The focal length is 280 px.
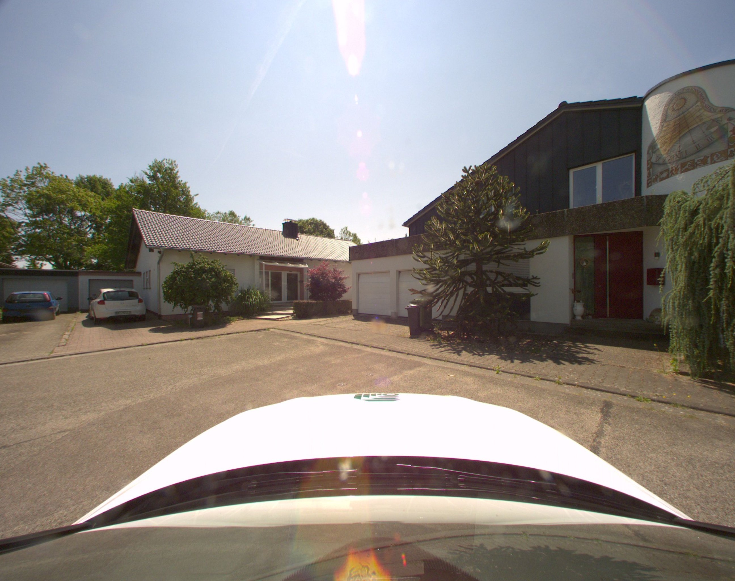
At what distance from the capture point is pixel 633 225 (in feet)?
22.7

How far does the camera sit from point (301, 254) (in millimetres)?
18867

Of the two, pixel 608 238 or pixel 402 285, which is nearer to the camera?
pixel 608 238

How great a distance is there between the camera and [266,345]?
768cm

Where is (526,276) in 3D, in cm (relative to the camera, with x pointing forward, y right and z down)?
(880, 491, -39)

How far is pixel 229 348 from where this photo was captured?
7.45 m

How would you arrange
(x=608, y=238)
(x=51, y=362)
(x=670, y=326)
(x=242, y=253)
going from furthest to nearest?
(x=242, y=253), (x=608, y=238), (x=51, y=362), (x=670, y=326)

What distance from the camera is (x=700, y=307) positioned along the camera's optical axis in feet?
13.4

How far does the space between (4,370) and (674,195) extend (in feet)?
42.7

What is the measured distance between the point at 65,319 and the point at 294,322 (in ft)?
40.3

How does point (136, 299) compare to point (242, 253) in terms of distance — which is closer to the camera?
point (136, 299)

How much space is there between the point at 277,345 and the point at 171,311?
32.0 feet

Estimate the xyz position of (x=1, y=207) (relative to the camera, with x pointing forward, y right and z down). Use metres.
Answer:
(32.79, -44.28, -9.52)

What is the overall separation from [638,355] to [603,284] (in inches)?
130

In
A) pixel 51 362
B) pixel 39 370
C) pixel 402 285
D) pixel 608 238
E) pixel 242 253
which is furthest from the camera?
pixel 242 253

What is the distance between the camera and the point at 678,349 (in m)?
4.32

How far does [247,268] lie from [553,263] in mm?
15482

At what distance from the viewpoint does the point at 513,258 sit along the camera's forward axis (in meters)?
7.64

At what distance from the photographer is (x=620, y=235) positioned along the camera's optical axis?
26.3 feet

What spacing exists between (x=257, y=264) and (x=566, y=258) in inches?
604

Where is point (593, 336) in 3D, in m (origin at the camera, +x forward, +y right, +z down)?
(7.20, 5.79, 1.24)

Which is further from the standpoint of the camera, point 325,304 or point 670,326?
point 325,304

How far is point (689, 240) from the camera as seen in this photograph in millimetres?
4161
